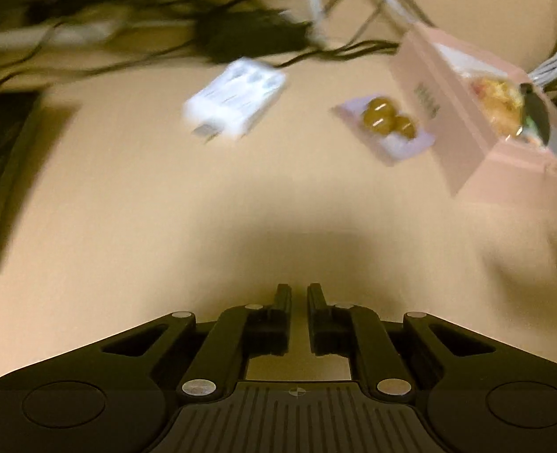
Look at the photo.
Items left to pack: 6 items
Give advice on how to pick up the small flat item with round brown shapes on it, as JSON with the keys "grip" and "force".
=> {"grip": "pinch it by opposite edges", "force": "gentle"}
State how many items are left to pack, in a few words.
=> 6 items
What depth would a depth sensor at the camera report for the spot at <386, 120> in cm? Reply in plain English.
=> By my estimate, the spot at <386, 120> is 25.8 centimetres from the camera.
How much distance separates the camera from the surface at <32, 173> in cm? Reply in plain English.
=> The camera sees the surface at <32, 173> at a depth of 18.3 centimetres.
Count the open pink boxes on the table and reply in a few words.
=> One pink box
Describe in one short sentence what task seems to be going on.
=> The gripper seems to be sorting small items from the table into a box.
